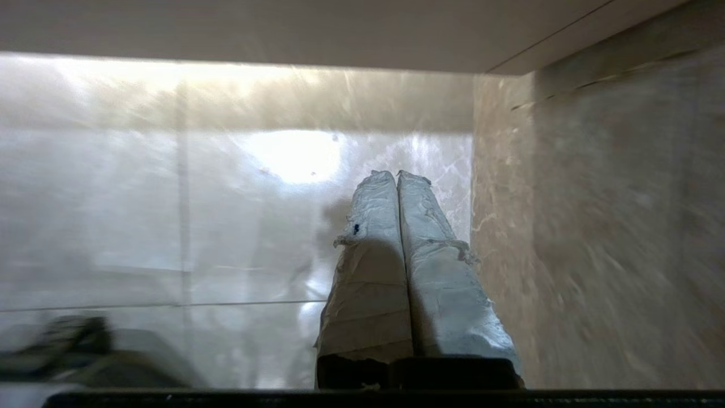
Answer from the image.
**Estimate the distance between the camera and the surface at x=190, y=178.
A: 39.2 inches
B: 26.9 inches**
B

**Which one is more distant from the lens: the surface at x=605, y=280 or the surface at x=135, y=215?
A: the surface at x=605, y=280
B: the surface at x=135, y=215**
B

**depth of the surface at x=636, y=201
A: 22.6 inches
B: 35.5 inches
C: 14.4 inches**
C

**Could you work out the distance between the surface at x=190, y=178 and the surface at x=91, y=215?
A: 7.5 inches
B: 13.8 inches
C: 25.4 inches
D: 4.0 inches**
A

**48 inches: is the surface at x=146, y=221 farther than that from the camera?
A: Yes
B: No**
B

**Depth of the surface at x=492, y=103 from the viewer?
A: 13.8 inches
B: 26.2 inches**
B

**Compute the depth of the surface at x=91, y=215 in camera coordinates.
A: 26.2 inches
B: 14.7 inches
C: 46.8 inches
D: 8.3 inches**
A

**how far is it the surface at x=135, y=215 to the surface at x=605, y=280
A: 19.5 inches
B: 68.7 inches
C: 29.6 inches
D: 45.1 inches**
C

